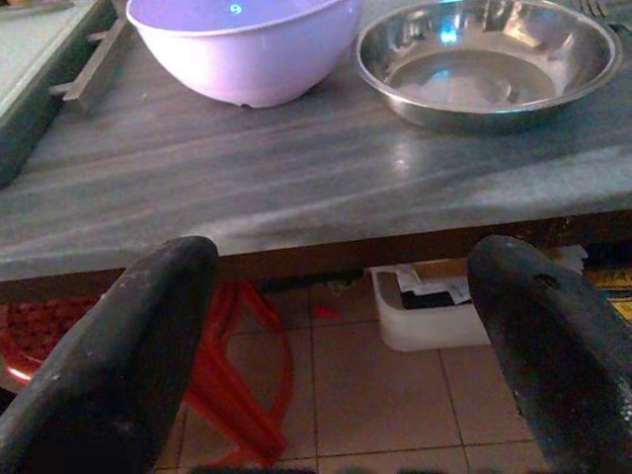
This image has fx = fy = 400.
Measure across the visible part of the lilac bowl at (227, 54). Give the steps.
Real span ≈ 10.5 cm
Edge pixels: (152, 54), (343, 54)
Span in pixels = 343 − 152 = 191 px
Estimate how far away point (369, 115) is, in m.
0.236
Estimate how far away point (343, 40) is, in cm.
22.2
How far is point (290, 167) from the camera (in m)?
0.213
